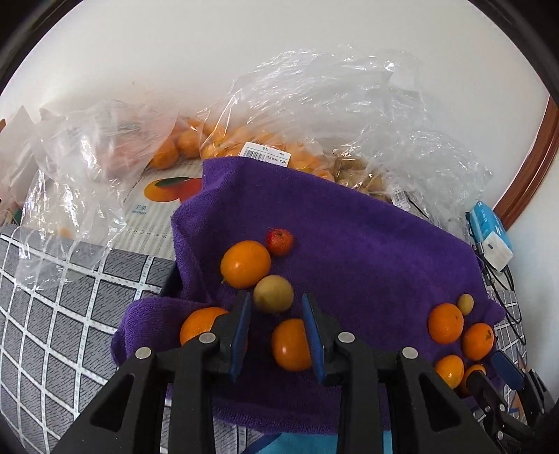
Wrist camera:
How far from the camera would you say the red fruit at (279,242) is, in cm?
The depth is 16.8 centimetres.
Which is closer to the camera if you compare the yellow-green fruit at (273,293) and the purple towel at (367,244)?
The nearer one is the yellow-green fruit.
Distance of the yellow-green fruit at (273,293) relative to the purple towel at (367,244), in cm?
Roughly 12.8 centimetres in a straight line.
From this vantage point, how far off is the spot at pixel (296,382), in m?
Somewhere near 0.119 metres.
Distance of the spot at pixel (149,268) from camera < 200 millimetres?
Yes
